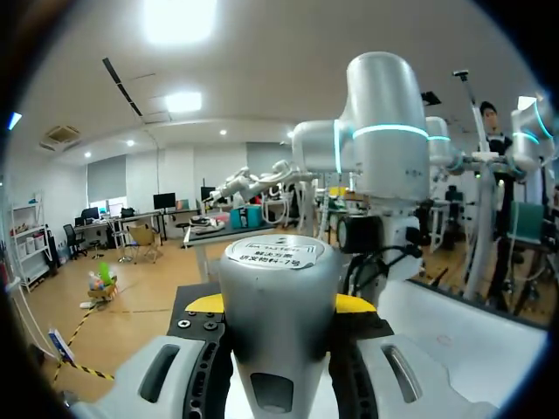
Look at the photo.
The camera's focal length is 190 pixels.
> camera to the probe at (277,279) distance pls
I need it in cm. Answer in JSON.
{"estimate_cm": 6.0}
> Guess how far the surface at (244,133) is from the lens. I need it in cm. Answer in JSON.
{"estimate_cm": 423.2}
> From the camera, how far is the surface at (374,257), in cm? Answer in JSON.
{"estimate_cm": 17.7}
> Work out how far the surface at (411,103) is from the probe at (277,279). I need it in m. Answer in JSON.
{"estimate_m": 0.216}
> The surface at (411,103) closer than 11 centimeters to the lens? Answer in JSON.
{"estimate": false}
